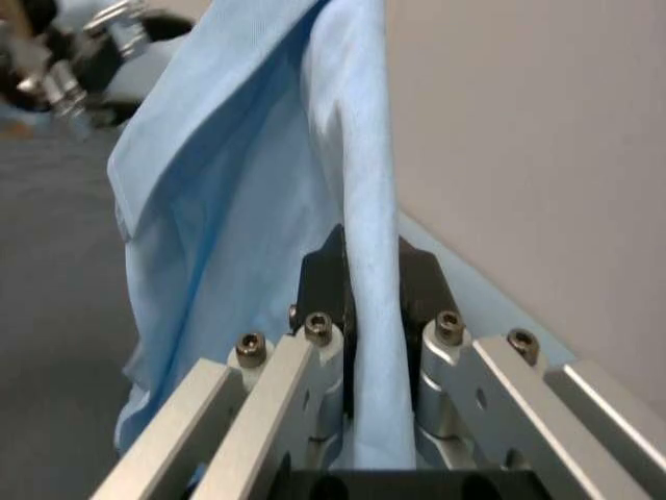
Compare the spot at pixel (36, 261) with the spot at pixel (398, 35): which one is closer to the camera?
spot at pixel (398, 35)
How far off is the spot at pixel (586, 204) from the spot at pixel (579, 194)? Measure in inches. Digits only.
0.6
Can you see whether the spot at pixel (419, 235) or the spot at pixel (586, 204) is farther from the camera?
spot at pixel (419, 235)
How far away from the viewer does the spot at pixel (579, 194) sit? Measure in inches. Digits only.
19.8
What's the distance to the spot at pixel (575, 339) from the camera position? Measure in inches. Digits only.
21.5
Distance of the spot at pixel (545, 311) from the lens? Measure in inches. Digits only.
22.3
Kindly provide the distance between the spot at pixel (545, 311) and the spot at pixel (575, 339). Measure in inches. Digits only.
2.0
